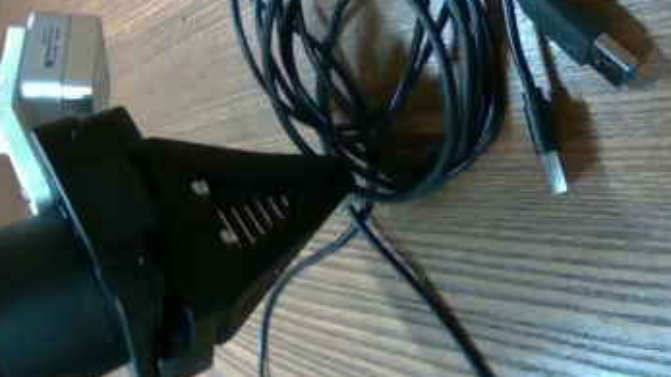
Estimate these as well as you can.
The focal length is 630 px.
**Question:** What's the camera depth reading for the coil near (x=372, y=45)?
a: 104.3 centimetres
b: 24.8 centimetres
c: 50.8 centimetres
**Answer:** b

**Question:** Depth of point (x=343, y=366) from the viewer?
a: 7.6 centimetres
b: 3.7 centimetres
c: 31.5 centimetres
d: 15.5 centimetres
**Answer:** c

**Question:** Looking at this photo, is point (x=120, y=111) or point (x=113, y=101) farther from where the picture was taken?
a: point (x=120, y=111)
b: point (x=113, y=101)
**Answer:** b

**Question:** From the viewpoint of this shot, is point (x=379, y=234) under 40 centimetres away?
a: Yes
b: No
**Answer:** a

**Question:** Tell me the distance from the viewpoint to point (x=153, y=261).
a: 19.1 centimetres
b: 9.3 centimetres
**Answer:** a

**Question:** At what distance from the camera does point (x=608, y=186) appear?
a: 11.6 centimetres
b: 17.8 centimetres
**Answer:** b

**Question:** I'd like the distance from the camera to point (x=122, y=254).
a: 8.9 centimetres
b: 17.6 centimetres
**Answer:** b

**Question:** Distance between point (x=153, y=261) and the coil near (x=372, y=45) please
a: 6.0 centimetres
b: 23.1 centimetres
c: 11.8 centimetres
**Answer:** c

